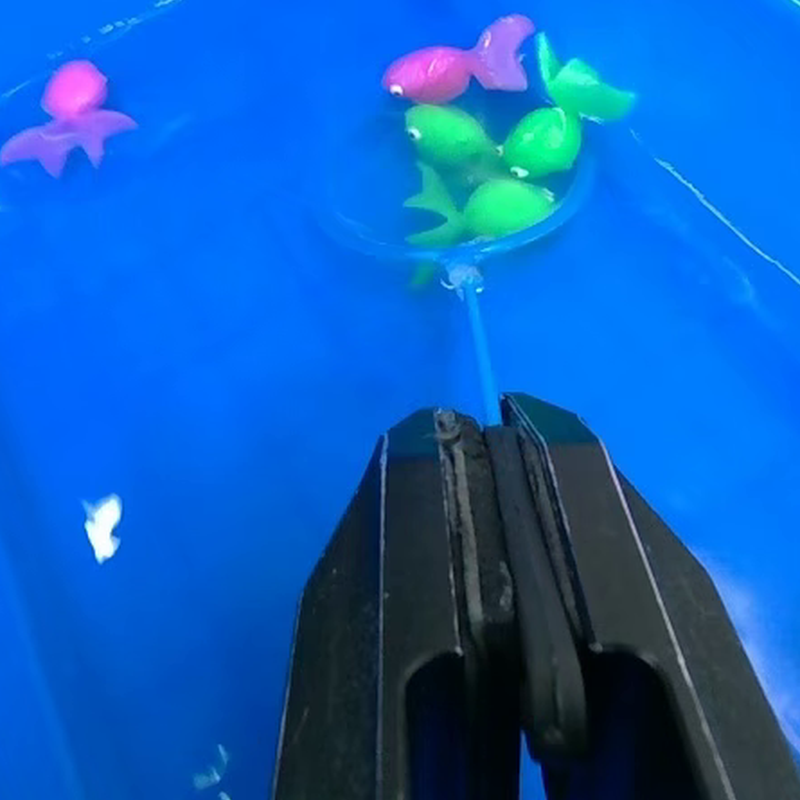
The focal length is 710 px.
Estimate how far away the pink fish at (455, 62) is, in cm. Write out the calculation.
Actual size ≈ 3.4 cm
Opposite edges: (385, 73), (517, 53)
Size in the image = sqrt((517 - 385)^2 + (73 - 53)^2) = 134 px
Depth = focal length * actual size / size in the image = 710 * 3.4 / 134 = 18.0 cm
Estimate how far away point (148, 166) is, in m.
0.19
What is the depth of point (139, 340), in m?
0.17
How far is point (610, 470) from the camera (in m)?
0.07
